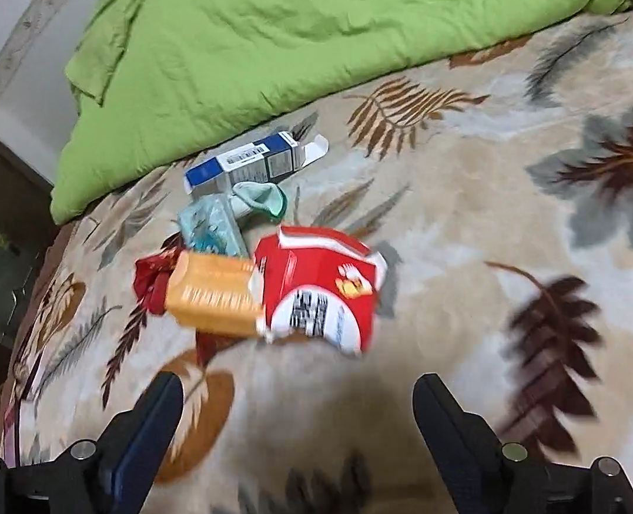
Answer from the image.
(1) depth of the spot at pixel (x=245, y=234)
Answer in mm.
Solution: 347
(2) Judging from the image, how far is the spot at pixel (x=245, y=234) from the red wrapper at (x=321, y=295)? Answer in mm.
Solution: 156
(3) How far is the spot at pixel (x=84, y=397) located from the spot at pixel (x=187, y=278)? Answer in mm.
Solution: 229
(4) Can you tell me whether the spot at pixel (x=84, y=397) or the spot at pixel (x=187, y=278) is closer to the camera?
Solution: spot at pixel (x=187, y=278)
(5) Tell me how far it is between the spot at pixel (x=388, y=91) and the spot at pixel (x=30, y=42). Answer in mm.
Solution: 1066
